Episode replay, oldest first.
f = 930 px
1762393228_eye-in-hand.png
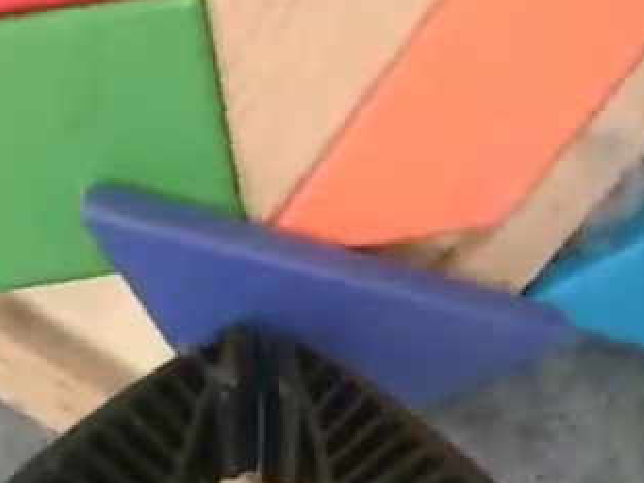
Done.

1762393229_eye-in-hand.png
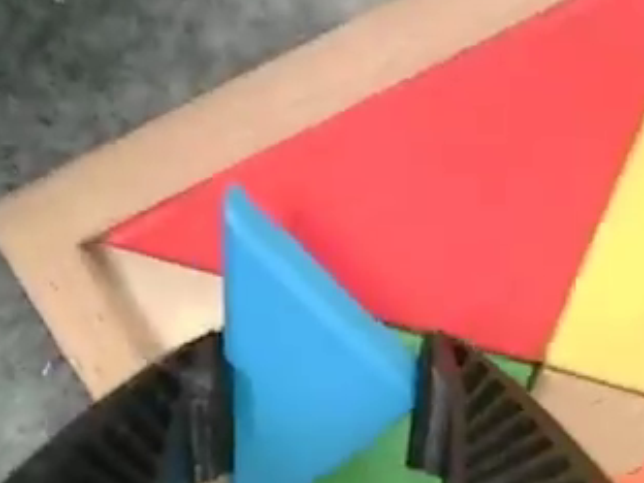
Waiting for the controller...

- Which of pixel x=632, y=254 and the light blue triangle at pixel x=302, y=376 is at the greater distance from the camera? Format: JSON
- {"result": "pixel x=632, y=254"}
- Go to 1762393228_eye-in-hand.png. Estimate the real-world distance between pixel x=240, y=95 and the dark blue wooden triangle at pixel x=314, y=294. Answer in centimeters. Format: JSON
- {"result_cm": 2.6}
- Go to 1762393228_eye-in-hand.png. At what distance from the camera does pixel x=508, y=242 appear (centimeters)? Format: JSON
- {"result_cm": 12.5}
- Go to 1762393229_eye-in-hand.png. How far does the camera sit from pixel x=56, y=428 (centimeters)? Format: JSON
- {"result_cm": 14.3}
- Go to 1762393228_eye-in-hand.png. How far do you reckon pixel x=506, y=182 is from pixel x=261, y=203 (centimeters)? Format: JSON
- {"result_cm": 3.2}
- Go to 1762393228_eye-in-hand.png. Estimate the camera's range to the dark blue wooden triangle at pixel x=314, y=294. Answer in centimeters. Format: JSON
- {"result_cm": 11.8}
